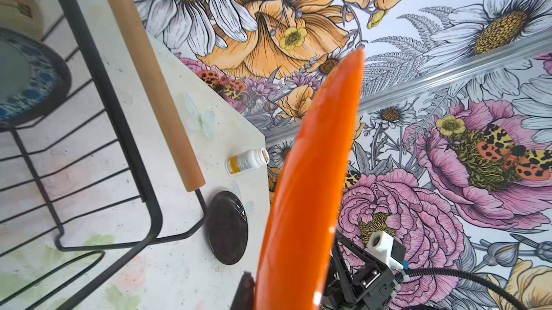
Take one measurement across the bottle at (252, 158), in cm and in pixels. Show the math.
Real size ~ 11.6 cm
Edges: (225, 166), (268, 154)
Apparent size = sqrt((268 - 225)**2 + (166 - 154)**2) = 45 px
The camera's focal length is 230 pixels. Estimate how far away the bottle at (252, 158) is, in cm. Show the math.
Depth = focal length * real size / apparent size = 230 * 11.6 / 45 = 59.3 cm
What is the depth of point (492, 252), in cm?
52.5
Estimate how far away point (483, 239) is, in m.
0.54
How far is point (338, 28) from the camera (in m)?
0.51
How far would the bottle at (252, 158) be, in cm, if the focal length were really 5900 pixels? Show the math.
Depth = focal length * real size / apparent size = 5900 * 11.6 / 45 = 1520.9 cm
